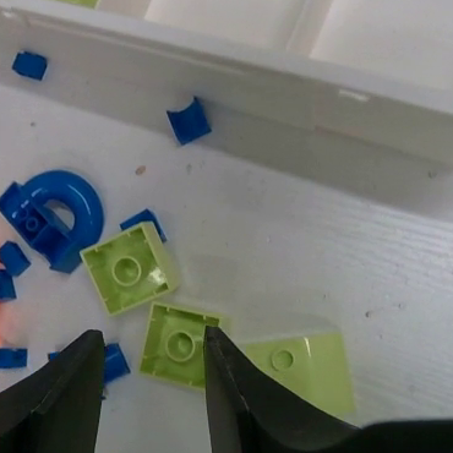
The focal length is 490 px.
> Is the lime green square lego seen at <131, 267> less wide than 84 millimetres?
Yes
> With the gripper camera fixed, should the lime green square lego seen at <131, 267> be shifted right or left to centre it horizontally?
Right
